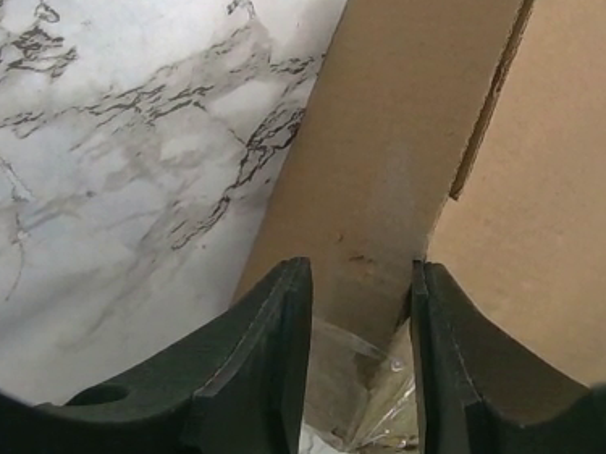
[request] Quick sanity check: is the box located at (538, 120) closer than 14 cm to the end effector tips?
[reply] Yep.
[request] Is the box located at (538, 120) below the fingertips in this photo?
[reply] Nope.
